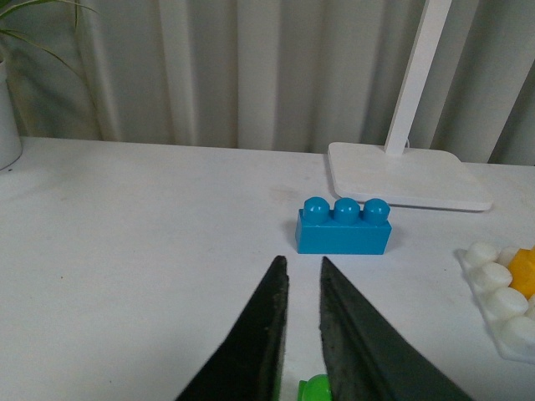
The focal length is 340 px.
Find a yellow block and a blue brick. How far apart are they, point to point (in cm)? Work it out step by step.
Yellow block: pixel (523, 271), depth ≈ 31.5 cm
Blue brick: pixel (344, 226), depth ≈ 35.0 cm
Difference in the image plane ≈ 16.9 cm
Depth difference = 35.0 - 31.5 = 3.5 cm
Total distance = √(difference in the image plane² + depth difference²) = √(16.9² + 3.5²) = 17.3 cm
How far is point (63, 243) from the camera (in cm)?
36.9
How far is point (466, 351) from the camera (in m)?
0.28
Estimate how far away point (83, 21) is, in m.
0.53
